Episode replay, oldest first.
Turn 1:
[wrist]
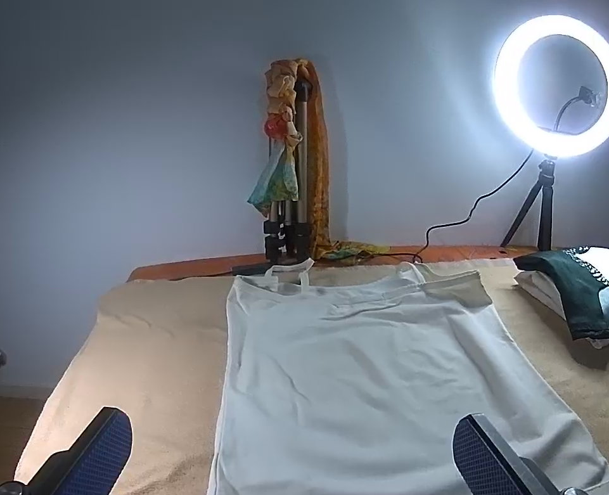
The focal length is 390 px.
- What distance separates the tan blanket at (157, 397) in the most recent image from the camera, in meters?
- 0.351 m
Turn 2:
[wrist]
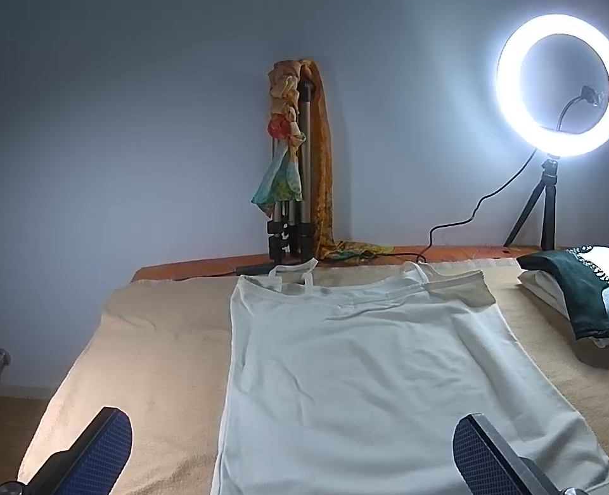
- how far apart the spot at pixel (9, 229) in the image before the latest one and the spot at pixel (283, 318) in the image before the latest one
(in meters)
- 0.589 m
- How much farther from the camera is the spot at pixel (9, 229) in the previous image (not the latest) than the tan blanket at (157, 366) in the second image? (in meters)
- 0.212 m
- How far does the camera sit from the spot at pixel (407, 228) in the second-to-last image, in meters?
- 0.693 m
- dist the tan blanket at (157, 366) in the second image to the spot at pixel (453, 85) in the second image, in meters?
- 0.616 m
